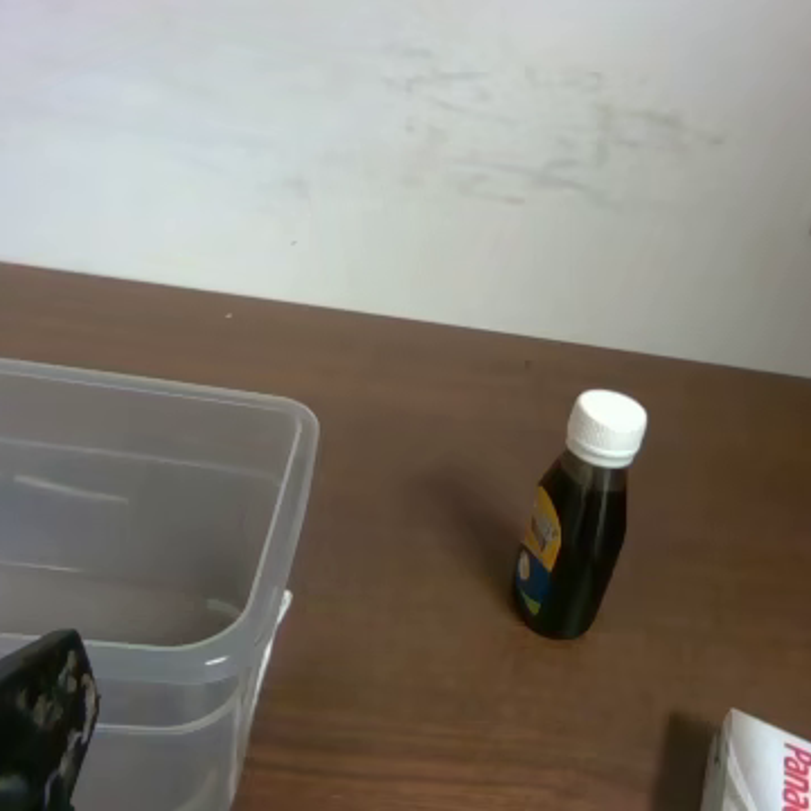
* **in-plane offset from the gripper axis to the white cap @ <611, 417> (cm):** 6.5 right / 5.7 down
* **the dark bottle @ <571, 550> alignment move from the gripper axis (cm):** 5.2 right / 11.7 down
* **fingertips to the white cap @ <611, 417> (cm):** 21.2
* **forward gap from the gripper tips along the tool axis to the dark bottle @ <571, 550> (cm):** 18.7
